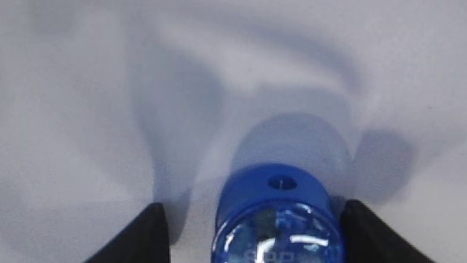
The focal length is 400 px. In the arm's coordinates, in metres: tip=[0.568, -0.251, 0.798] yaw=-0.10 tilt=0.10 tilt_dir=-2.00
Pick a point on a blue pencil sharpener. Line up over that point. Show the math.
Blue pencil sharpener: at (277, 248)
Going straight down, the gripper lands at: (251, 213)
Offset right in the picture ≈ 0.007 m
Offset up in the picture ≈ 0.001 m
Picture right, in the arm's axes = (cos(yaw), sin(yaw)) = (cos(-0.10), sin(-0.10)) = (0.995, -0.100)
Picture up, in the arm's axes = (-sin(yaw), cos(yaw)) = (0.100, 0.995)
Move = offset right * picture right + offset up * picture up = 0.007 * (0.995, -0.100) + 0.001 * (0.100, 0.995) = (0.007, 0.000) m
New position = tip + move = (0.568, -0.251) + (0.007, 0.000) = (0.575, -0.251) m
Length of the move = sqrt(0.007^2 + 0.000^2) = 0.007 m
Already lined up (within 0.02 m)? 0.007 < 0.02, so yes
